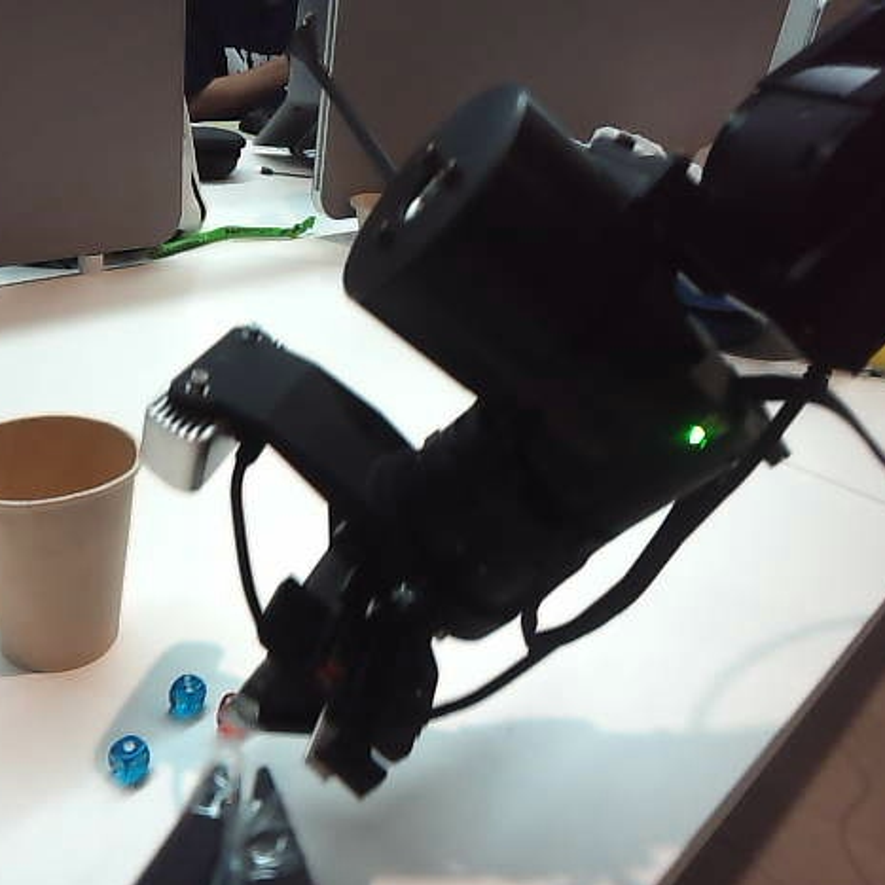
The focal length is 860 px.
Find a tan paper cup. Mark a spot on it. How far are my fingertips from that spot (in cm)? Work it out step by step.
Where the fingertips would meet: pixel (237, 802), depth ≈ 9.5 cm
Tan paper cup: pixel (42, 484), depth ≈ 39.0 cm
Forward = object depth − fingertip depth = 39.0 − 9.5 = 29.5 cm
Right of the fingertips ≈ -11.7 cm
Down from the fingertips ≈ -2.6 cm
Total distance = √(forward² + right² + down²) = √(29.5² + (-11.7)² + (-2.6)²) = 31.8 cm
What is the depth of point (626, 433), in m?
0.21
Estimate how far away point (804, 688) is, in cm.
41.0
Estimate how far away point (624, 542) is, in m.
0.51
